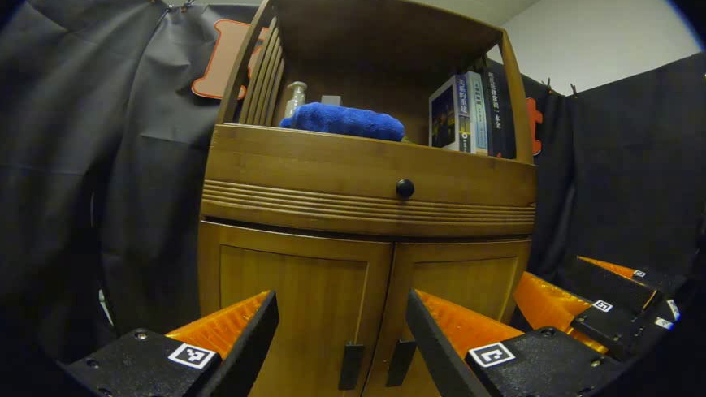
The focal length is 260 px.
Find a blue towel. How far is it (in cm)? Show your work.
Location: (344, 119)
Edges: (291, 114), (403, 127)
Size in the image = √((403 − 291)² + (127 − 114)²) = 113 px
True size ≈ 17.2 cm
Depth = focal length × true size ÷ size in the image = 260 × 17.2 ÷ 113 = 39.6 cm
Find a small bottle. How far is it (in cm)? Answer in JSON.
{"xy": [296, 98], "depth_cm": 59.5}
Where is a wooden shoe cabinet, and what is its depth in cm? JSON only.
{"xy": [368, 170], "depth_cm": 33.6}
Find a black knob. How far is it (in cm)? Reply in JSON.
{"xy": [404, 187], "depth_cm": 32.4}
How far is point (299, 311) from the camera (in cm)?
31.4
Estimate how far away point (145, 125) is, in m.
0.548
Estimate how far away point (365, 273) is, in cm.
32.7
